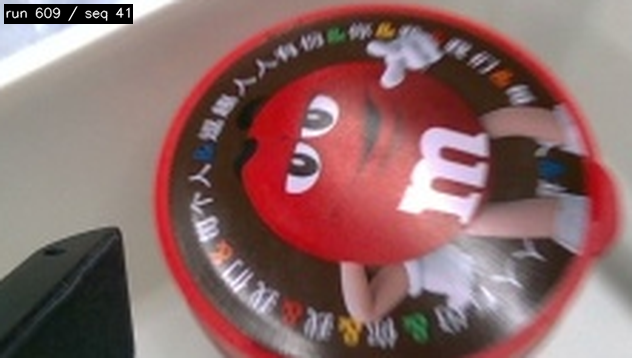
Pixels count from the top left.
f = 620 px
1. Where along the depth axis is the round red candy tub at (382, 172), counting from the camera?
8.8 cm
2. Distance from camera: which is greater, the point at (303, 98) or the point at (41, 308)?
the point at (303, 98)
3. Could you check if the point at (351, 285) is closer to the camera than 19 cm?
yes
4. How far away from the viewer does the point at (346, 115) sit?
9.3 cm
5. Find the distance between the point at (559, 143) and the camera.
8.8 cm
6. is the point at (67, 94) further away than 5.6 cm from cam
yes
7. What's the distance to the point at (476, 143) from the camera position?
8.9 cm
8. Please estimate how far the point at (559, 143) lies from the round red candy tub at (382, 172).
2.6 cm
